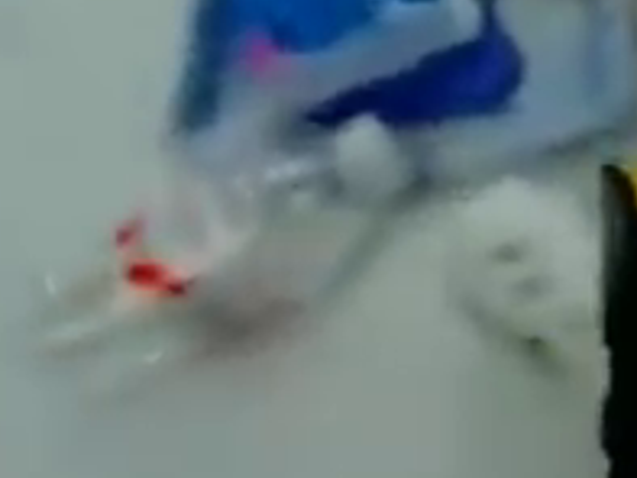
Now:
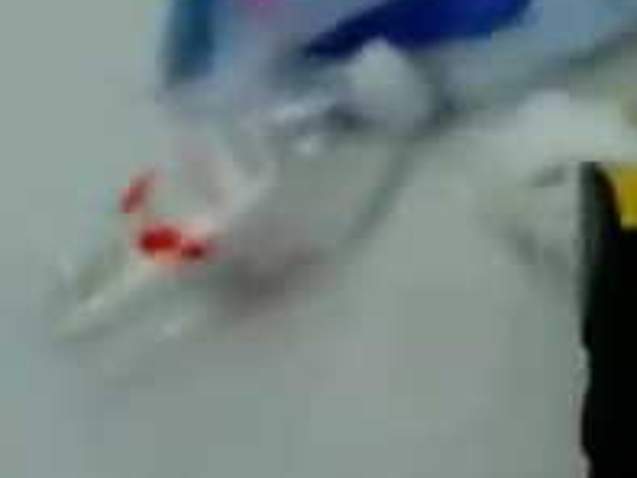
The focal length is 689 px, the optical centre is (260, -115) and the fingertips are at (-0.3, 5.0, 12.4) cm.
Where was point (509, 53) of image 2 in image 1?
[492, 137]
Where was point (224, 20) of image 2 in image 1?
[231, 82]
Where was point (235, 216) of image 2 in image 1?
[218, 260]
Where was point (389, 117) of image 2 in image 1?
[368, 187]
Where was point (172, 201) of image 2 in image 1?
[161, 241]
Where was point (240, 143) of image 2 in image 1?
[230, 196]
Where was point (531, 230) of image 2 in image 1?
[488, 303]
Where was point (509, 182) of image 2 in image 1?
[475, 256]
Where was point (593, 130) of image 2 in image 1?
[555, 217]
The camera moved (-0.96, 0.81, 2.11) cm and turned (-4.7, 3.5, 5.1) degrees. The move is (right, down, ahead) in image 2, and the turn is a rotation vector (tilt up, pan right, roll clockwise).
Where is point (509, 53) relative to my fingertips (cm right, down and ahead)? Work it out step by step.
Match in image 1: (492, 137)
Lens distortion: too large to triangulate
Depth ≈ 23.9 cm
Right of the camera ≈ 9.3 cm
Down from the camera ≈ 6.2 cm
Offset = (right, down, depth) − fingertips = (9.3, 6.2, 23.9) − (-0.3, 5.0, 12.4) = (9.6, 1.2, 11.5) cm
Between the fingers? no
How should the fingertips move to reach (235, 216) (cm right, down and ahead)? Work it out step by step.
Match in image 1: (218, 260)
Lens distortion: large, but it mostly cancels out here
Corrected for the turn = (218, 260) rotated by (4.7, -3.5, -5.1) degrees = (208, 195)
Parallax in x = 208 − 235 = -27 px
Pixels from centre = 208 − 260 = -52 px
Depth = (focal length × move right − pixels from centre × move ahead) / parallax = (689 × (-0.96) − (-52) × 2.11) / (-27) = (-661.44 − (-109.72)) / (-27) = -551.72 / (-27) = 20.4 cm
Right of the camera ≈ -0.8 cm
Down from the camera ≈ 10.7 cm
Offset = (right, down, depth) − fingertips = (-0.8, 10.7, 20.4) − (-0.3, 5.0, 12.4) = (-0.5, 5.7, 8.0) cm
Between the fingers? no
